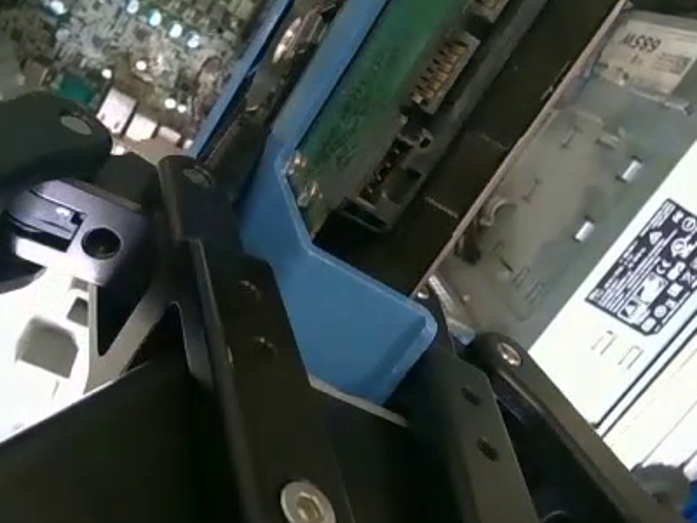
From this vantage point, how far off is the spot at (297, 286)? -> 11.2 centimetres.
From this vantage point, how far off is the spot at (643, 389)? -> 40.3 centimetres.
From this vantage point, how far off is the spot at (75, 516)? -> 6.2 centimetres.
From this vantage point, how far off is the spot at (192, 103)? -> 43.2 centimetres.
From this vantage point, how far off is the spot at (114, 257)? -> 10.8 centimetres.
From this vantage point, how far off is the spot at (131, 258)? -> 10.9 centimetres.
